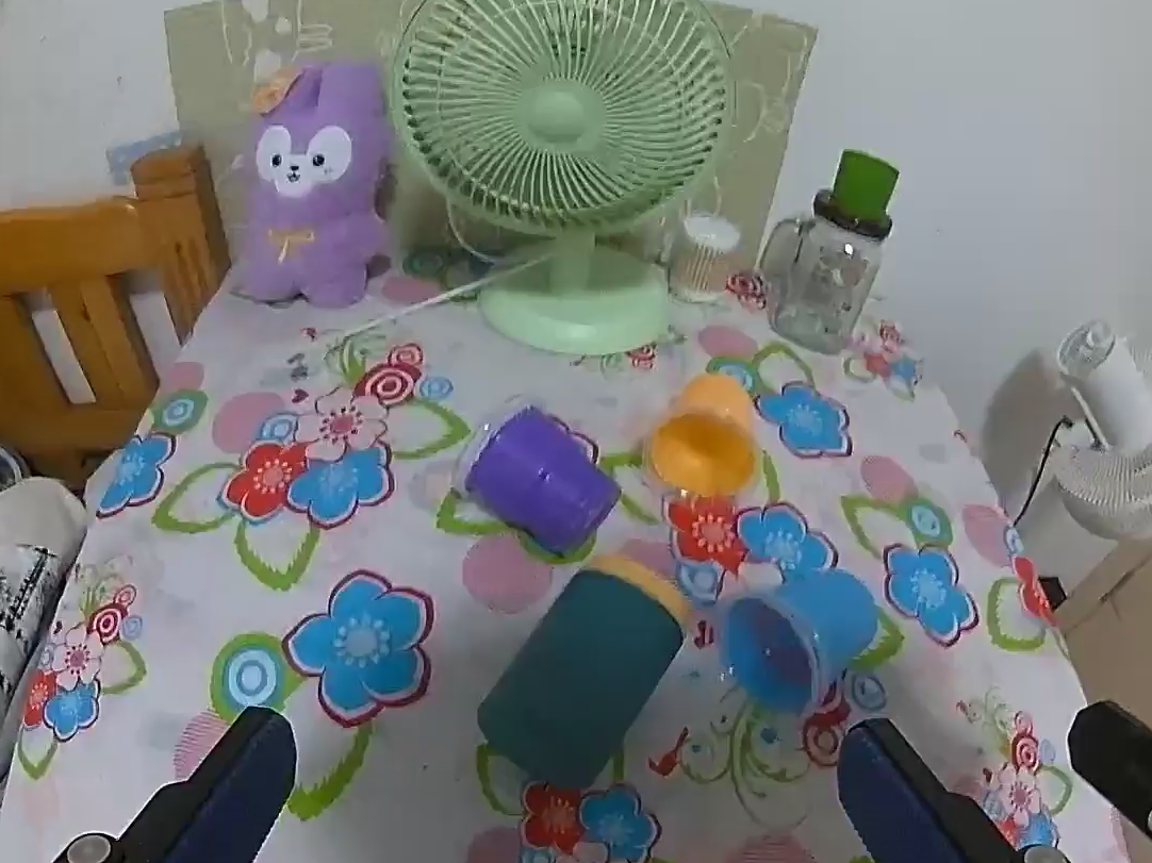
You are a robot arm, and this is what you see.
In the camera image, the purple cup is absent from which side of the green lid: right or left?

right

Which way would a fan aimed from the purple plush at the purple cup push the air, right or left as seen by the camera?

right

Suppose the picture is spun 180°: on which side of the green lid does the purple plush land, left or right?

right

